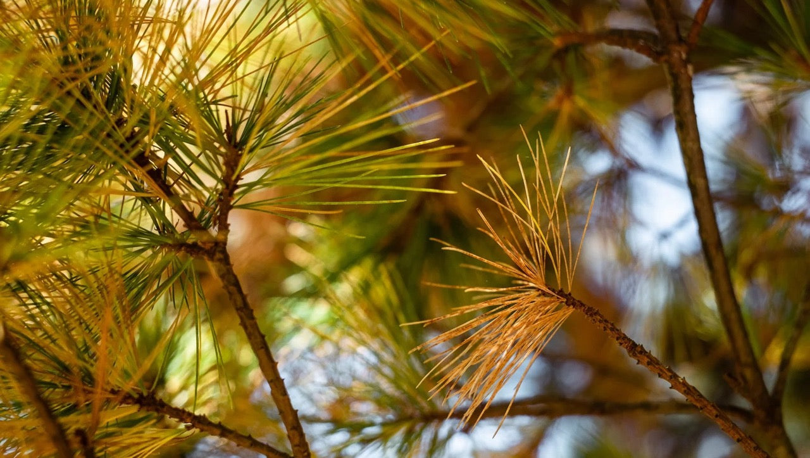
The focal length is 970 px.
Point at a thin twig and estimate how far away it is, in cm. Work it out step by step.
Pixel: (564, 411)
Endpoints: (311, 420), (748, 411)
Size in the image = sqrt((748 - 311)**2 + (420 - 411)**2) = 437 px
Actual size ~ 36.4 cm
Depth = focal length * actual size / size in the image = 970 * 36.4 / 437 = 80.8 cm
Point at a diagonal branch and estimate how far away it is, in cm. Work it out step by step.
Pixel: (233, 289)
Endpoints: (145, 155), (305, 457)
Size in the image = sqrt((305 - 145)**2 + (457 - 155)**2) = 342 px
Actual size ~ 21.8 cm
Depth = focal length * actual size / size in the image = 970 * 21.8 / 342 = 61.8 cm
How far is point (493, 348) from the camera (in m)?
0.609
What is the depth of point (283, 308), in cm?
101.1
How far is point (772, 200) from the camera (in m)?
1.010
